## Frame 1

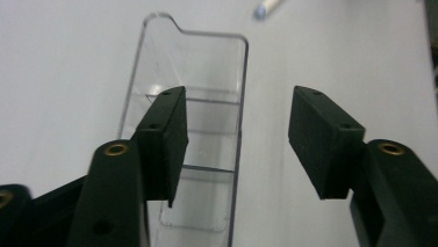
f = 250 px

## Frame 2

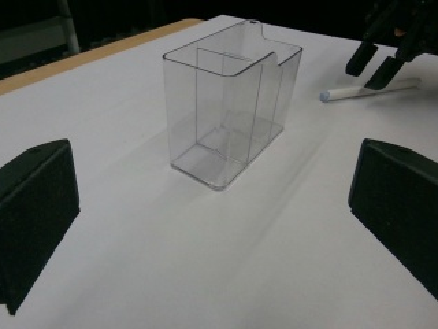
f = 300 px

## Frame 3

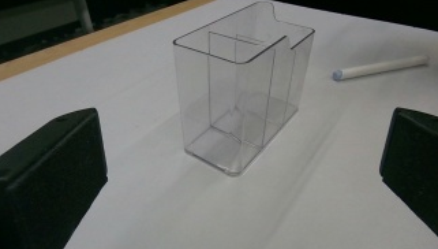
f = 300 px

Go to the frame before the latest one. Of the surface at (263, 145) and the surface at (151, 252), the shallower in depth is the surface at (151, 252).
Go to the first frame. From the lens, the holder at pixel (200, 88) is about 0.247 meters away.
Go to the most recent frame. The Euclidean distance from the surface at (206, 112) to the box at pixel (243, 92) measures 0.041 meters.
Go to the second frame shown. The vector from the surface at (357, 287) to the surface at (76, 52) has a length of 2.083 meters.
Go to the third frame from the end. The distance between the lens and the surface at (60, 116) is 0.246 meters.
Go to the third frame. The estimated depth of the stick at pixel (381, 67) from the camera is 0.384 meters.
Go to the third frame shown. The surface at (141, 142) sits 0.287 meters from the camera.
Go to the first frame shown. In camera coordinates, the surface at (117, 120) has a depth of 0.243 meters.
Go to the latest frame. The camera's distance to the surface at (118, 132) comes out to 0.300 meters.
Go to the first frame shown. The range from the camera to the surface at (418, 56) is 0.242 meters.
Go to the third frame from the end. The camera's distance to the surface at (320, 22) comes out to 0.261 meters.
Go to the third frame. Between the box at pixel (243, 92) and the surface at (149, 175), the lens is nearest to the box at pixel (243, 92).
